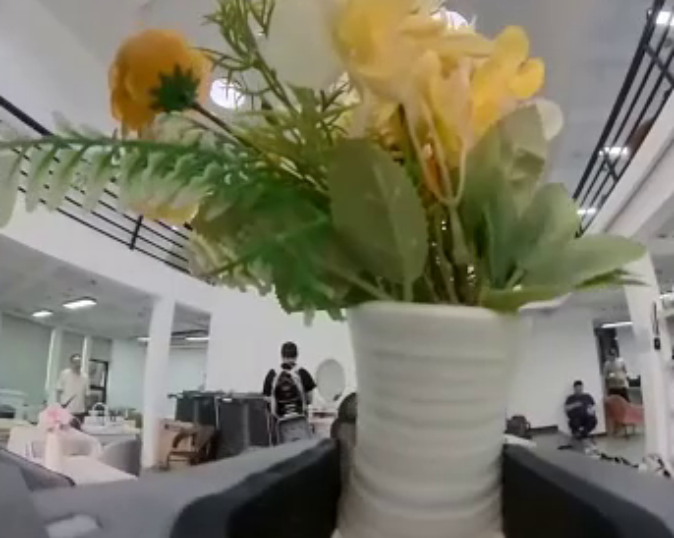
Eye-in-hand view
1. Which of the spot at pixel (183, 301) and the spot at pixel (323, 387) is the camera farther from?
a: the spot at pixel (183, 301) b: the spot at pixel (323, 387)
a
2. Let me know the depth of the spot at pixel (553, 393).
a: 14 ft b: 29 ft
a
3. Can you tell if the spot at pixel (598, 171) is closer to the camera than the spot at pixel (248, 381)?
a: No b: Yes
b
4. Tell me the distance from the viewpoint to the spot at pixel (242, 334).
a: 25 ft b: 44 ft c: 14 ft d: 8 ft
c
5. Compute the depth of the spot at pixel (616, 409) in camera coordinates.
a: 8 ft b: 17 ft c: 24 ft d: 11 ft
d
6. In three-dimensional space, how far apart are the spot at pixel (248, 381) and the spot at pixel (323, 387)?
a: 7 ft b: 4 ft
b
